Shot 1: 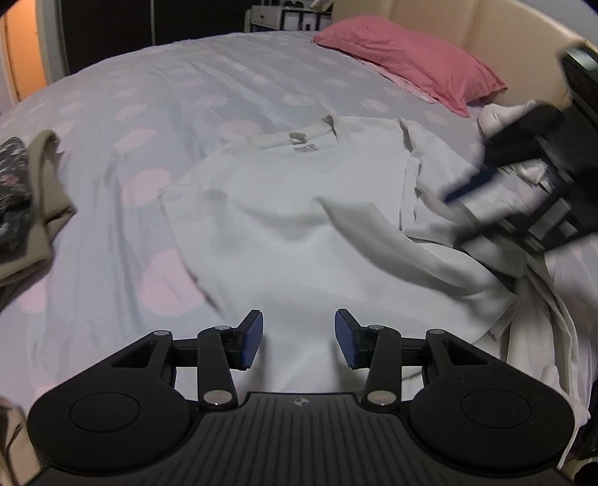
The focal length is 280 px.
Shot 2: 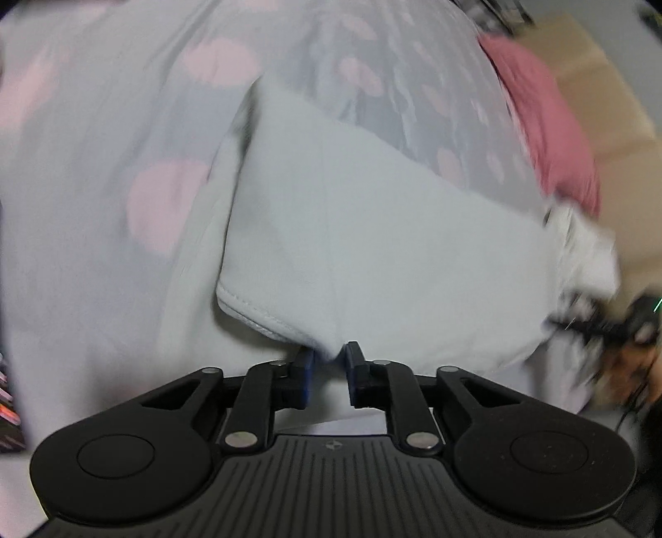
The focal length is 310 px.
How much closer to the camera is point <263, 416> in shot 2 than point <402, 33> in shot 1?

666mm

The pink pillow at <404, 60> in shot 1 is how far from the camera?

709mm

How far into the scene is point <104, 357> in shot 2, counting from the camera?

134mm

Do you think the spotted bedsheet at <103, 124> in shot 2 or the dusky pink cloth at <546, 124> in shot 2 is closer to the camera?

the spotted bedsheet

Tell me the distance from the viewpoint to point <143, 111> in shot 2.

167mm

